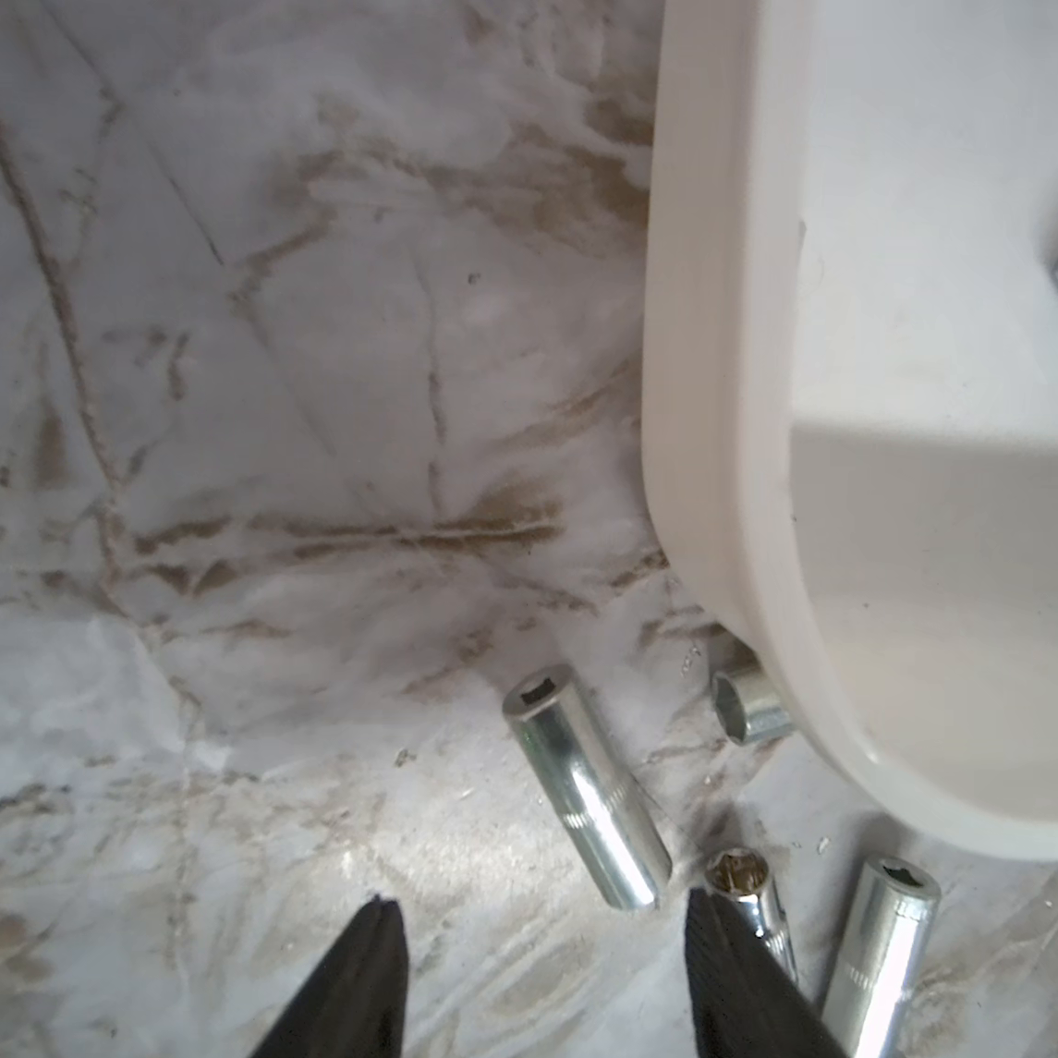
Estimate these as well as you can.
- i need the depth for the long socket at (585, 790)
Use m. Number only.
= 0.123
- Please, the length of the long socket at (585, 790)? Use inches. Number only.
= 2.2
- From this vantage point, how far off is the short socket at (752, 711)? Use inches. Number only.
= 5.0
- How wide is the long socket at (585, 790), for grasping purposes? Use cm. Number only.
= 1.7
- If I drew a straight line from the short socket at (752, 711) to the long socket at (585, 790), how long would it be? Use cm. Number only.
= 3.7
